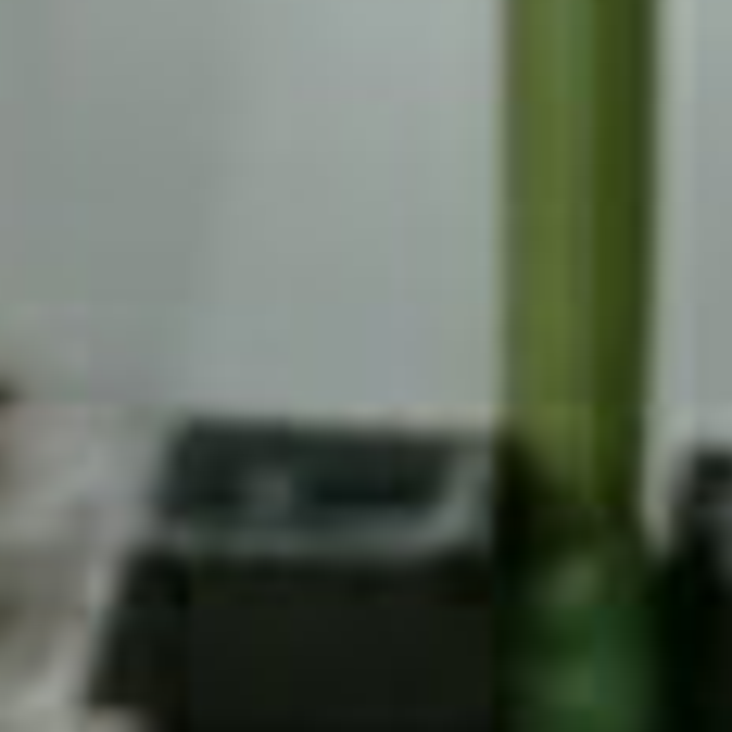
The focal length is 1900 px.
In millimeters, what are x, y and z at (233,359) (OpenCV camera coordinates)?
(-22, -1, 316)

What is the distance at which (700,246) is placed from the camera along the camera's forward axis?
29.8 centimetres

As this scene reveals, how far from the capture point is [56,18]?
12.08 inches

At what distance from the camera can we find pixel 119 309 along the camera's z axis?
317 millimetres

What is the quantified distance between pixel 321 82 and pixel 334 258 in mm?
28

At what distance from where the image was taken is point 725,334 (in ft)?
0.986

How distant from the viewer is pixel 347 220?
1.006 feet

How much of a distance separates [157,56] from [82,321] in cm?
4.6

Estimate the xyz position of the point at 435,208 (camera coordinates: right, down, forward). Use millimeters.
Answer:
(11, -25, 304)

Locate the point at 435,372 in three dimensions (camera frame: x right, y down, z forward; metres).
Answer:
(0.011, 0.001, 0.310)

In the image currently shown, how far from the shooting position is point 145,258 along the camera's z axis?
31.4 cm

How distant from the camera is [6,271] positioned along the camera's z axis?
12.54 inches

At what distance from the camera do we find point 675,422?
30.5 centimetres

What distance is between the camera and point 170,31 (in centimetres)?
30.4
